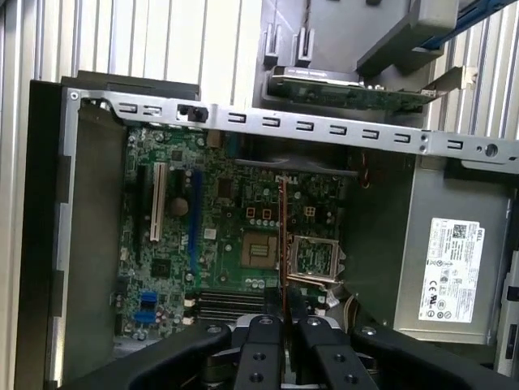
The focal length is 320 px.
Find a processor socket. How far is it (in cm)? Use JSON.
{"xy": [313, 255], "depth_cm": 37.5}
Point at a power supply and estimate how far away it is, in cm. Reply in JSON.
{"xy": [455, 261], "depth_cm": 23.9}
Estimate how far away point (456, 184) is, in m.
0.23
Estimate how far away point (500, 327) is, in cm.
23.8
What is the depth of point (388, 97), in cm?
31.3
